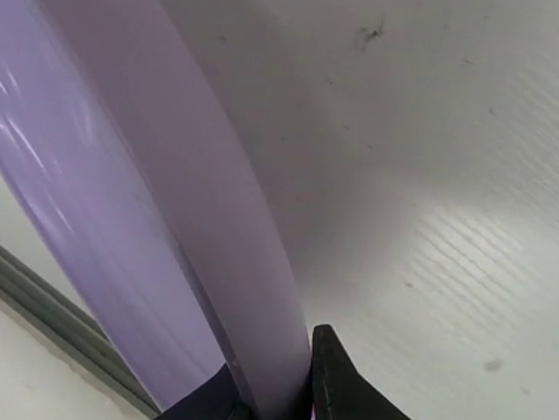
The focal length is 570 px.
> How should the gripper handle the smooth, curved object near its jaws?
It should hold the object by its rim with a gentle but secure grip, as the glossy surface may slip.
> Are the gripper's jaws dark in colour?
Yes, the jaws visible at the bottom of the photo are dark.
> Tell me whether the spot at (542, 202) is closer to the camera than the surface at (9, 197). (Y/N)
Y
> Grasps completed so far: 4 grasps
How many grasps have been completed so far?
4 grasps
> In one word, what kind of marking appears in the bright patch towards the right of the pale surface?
Lines
